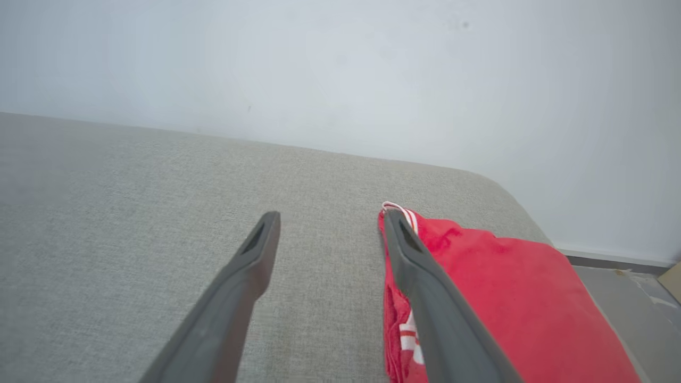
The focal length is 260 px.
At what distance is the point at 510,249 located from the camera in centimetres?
24.3

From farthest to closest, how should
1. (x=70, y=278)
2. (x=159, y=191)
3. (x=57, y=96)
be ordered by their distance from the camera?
(x=57, y=96), (x=159, y=191), (x=70, y=278)

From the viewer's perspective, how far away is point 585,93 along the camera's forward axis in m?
0.479

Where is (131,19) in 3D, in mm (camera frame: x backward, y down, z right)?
(-449, -348, -382)

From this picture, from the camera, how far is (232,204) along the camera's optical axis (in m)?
0.271

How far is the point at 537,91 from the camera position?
485 mm

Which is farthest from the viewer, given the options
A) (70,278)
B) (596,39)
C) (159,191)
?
(596,39)

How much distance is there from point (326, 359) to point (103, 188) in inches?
11.12

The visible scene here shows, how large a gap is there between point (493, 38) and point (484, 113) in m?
0.130

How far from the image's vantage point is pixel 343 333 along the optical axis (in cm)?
19.0

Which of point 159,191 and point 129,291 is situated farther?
point 159,191

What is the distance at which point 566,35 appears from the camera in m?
0.429

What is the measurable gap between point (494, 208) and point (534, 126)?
0.298 meters

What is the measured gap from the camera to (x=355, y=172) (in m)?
0.370

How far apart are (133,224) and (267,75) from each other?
383 millimetres

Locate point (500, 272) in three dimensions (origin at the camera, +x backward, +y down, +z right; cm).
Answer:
(-21.9, 5.2, 13.5)

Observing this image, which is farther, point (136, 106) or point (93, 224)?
point (136, 106)

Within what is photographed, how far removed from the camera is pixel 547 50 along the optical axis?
1.458ft

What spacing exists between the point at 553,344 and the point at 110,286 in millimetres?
325

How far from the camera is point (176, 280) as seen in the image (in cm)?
20.0

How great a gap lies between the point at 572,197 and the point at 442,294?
0.760 meters

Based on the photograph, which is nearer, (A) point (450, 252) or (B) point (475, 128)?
(A) point (450, 252)

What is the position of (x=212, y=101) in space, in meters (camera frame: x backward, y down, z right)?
(-0.533, -0.226, -0.266)
